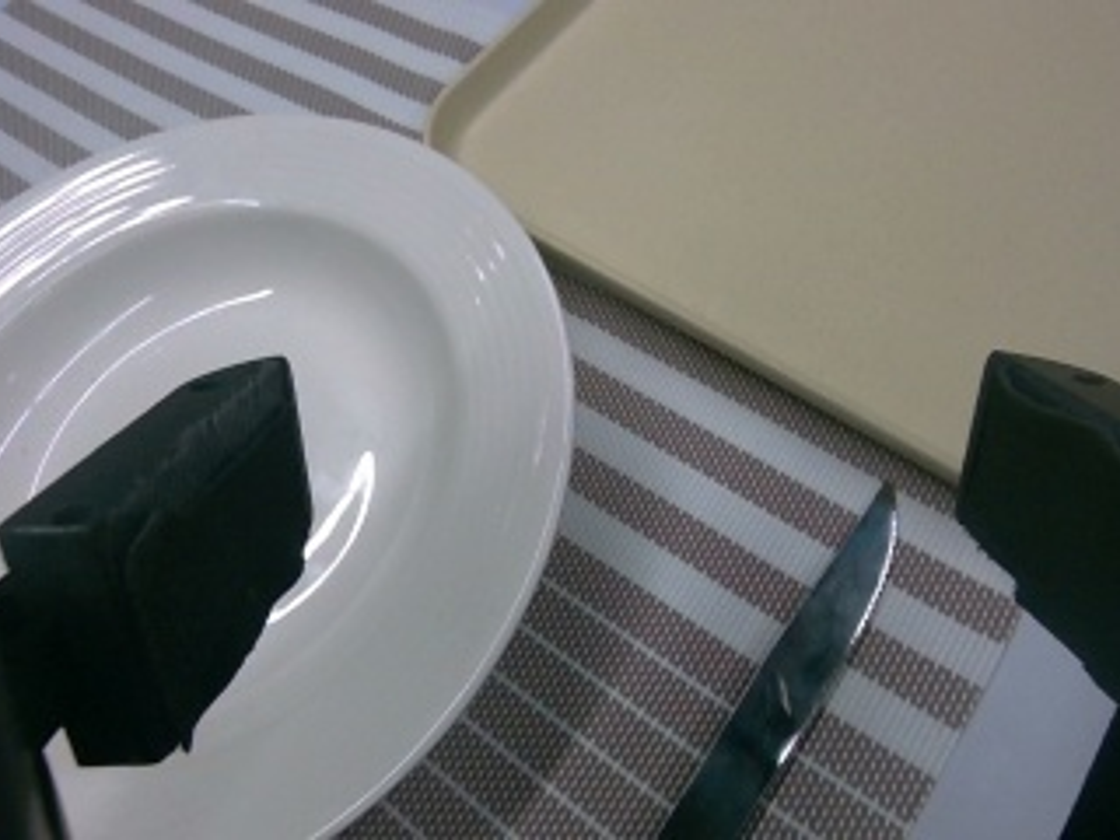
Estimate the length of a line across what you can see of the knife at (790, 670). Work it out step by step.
True size: about 1.5 cm
Edge pixels: (768, 657), (828, 693)
Size in the image = sqrt((828 - 768)^2 + (693 - 657)^2) = 70 px
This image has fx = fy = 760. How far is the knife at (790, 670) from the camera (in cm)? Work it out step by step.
Distance = focal length * true size / size in the image = 760 * 1.5 / 70 = 16.3 cm
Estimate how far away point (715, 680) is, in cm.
17.6
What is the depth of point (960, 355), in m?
0.201
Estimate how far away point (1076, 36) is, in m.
0.244
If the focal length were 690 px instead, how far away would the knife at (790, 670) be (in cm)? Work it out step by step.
Distance = focal length * true size / size in the image = 690 * 1.5 / 70 = 14.8 cm
